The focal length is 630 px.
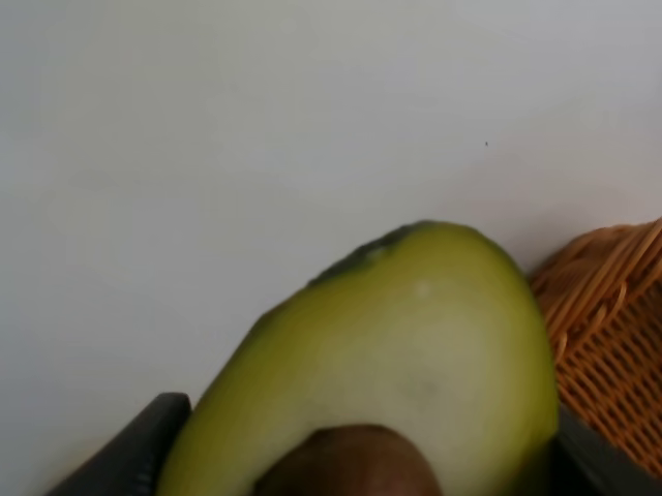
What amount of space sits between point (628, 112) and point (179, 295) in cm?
19.0

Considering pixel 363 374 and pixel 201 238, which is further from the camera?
pixel 201 238

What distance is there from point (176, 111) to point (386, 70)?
0.241 feet

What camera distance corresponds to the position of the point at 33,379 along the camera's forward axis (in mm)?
240

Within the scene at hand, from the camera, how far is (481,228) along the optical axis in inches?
10.08

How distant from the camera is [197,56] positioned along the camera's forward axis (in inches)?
8.13

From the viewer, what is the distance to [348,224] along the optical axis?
24.7 cm

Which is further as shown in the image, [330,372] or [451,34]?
[451,34]

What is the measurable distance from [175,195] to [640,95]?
182 mm

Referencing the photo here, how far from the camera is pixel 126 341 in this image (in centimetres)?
24.5

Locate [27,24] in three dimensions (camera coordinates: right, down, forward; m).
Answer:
(-0.093, -0.068, 0.193)

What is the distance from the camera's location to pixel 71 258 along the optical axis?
8.90 inches

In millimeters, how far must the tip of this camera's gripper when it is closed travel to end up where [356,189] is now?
131

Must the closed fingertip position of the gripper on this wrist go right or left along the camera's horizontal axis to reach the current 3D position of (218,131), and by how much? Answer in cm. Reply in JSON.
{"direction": "left", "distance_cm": 4.2}

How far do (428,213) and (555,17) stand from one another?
83 millimetres

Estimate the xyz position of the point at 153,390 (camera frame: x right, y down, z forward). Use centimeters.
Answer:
(-7.3, 5.7, 25.8)

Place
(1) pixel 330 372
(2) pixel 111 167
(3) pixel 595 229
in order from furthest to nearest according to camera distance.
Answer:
(3) pixel 595 229 → (2) pixel 111 167 → (1) pixel 330 372

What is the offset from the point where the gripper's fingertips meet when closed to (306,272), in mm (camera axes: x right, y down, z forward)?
(-13, -21, 134)

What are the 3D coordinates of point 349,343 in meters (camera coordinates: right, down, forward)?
(0.002, 0.013, 0.086)

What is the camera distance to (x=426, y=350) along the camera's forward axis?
8.7 centimetres

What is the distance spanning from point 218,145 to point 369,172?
57mm

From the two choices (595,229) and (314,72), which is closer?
(314,72)

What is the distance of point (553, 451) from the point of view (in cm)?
10.8

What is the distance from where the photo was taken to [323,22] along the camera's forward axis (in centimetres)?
21.0

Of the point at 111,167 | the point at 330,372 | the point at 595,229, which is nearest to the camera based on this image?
the point at 330,372

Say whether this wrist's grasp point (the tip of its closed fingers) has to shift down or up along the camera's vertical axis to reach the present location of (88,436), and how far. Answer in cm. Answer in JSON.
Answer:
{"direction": "down", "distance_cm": 4.5}

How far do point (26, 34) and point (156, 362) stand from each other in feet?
0.419
